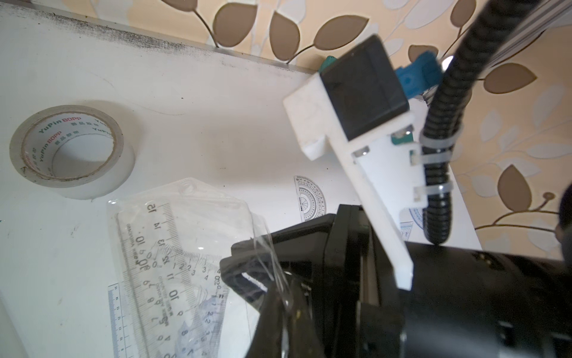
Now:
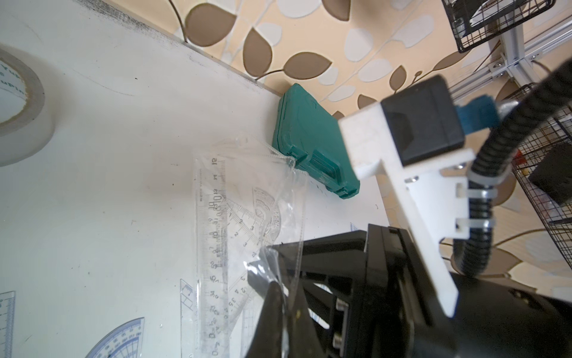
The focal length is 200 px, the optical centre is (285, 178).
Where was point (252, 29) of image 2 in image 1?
[274, 12]
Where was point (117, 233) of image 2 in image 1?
[189, 232]
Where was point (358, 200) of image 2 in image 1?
hidden
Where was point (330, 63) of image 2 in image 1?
[366, 20]
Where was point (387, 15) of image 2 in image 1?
out of view
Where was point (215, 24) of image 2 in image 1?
[239, 21]
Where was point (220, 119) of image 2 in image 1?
[257, 116]
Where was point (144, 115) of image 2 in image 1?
[193, 130]
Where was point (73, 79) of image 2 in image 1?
[139, 112]
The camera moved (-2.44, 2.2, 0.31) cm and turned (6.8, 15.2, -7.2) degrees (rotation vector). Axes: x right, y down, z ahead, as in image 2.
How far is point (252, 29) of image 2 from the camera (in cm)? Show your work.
Match in image 1: (274, 12)
Lens distortion: small, but non-square pixels can throw off triangulation
Estimated depth ~ 39.6 cm
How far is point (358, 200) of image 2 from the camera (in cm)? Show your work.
Match in image 1: hidden, so can't triangulate
Estimated depth ~ 57.2 cm
